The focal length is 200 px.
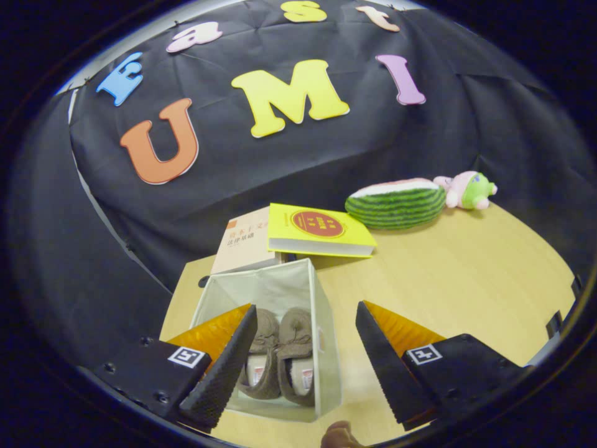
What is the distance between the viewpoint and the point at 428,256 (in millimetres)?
420

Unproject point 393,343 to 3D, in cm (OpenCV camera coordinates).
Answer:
(5.2, 7.5, 8.1)

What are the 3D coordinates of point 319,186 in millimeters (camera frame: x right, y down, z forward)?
(76, -152, 703)

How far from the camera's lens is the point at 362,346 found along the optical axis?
0.913 feet

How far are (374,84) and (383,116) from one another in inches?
6.28

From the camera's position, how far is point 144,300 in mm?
594

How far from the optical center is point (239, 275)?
12.44 inches

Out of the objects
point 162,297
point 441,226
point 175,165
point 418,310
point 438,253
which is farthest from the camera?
point 162,297

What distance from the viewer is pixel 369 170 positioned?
696 mm

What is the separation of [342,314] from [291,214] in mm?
309

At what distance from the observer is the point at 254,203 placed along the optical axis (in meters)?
0.70

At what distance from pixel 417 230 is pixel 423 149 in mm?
458

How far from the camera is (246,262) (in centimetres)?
42.1

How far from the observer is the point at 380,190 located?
0.50 metres

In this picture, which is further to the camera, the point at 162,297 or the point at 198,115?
the point at 162,297

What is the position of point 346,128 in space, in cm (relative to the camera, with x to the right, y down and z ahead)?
(16.3, -38.2, 61.0)

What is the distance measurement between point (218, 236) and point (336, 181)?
19.87 inches

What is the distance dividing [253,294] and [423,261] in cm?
39.7

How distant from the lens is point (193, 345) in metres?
0.08

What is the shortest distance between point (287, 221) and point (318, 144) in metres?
0.35

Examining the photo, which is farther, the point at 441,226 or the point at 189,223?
the point at 189,223

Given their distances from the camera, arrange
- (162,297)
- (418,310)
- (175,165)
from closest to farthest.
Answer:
(418,310) → (175,165) → (162,297)
